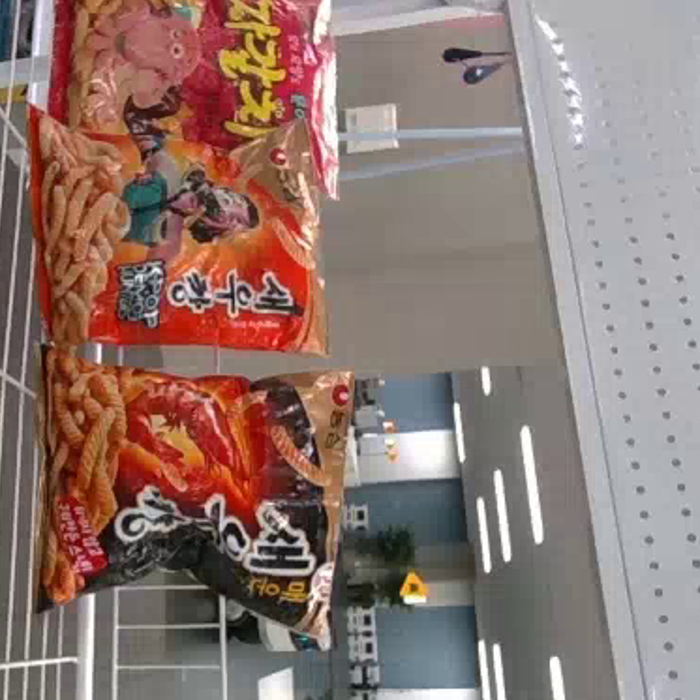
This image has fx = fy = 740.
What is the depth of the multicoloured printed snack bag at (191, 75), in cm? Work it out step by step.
True span ≈ 21.5 cm
Opposite edges: (52, 60), (334, 92)
Span in the image = √((334 - 52)² + (92 - 60)²) = 284 px
Distance = focal length × true span / span in the image = 740 × 21.5 / 284 = 56.0 cm
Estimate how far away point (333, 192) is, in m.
0.59
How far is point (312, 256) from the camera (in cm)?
52.8
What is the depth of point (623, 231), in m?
0.52
